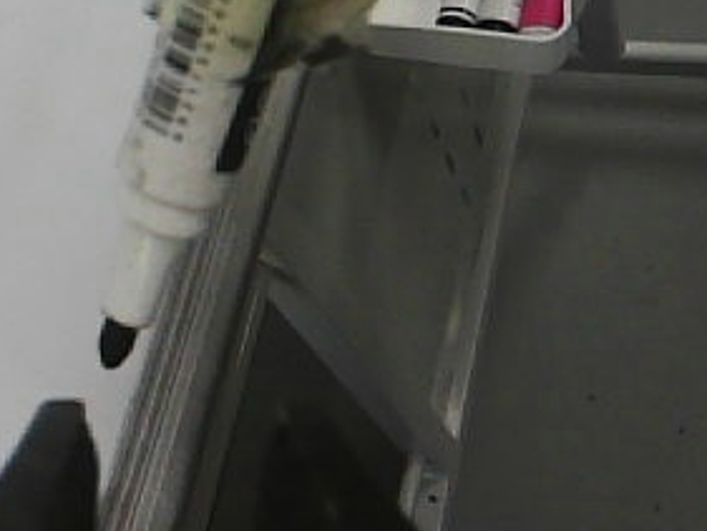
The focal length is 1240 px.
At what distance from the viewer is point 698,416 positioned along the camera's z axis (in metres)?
1.087

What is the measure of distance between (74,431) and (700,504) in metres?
1.008

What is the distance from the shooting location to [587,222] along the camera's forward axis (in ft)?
3.860

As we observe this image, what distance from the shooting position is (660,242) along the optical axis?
115.4cm

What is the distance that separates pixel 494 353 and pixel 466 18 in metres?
0.695

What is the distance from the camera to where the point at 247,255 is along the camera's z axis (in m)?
0.311

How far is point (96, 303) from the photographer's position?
0.289 metres

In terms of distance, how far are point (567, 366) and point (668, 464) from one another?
0.369ft

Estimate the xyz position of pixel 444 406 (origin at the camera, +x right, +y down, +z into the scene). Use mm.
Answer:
(47, 75, 692)

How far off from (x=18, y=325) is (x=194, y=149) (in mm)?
147

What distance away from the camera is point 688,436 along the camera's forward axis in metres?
1.081

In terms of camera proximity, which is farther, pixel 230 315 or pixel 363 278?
pixel 363 278

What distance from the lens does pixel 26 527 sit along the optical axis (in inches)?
3.43

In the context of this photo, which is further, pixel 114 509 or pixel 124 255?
pixel 114 509

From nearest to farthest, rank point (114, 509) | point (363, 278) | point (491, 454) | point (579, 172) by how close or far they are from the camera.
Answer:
1. point (114, 509)
2. point (363, 278)
3. point (491, 454)
4. point (579, 172)

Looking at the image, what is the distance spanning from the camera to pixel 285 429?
0.357 ft

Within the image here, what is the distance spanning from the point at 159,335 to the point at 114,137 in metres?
0.050

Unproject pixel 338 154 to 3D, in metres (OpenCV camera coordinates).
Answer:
(-0.006, -0.044, 0.494)

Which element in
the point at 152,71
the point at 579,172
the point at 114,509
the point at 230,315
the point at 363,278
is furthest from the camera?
the point at 579,172

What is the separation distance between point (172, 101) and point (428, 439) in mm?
529

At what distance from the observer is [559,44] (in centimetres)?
47.3

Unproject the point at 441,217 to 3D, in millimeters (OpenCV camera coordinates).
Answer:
(46, -25, 665)
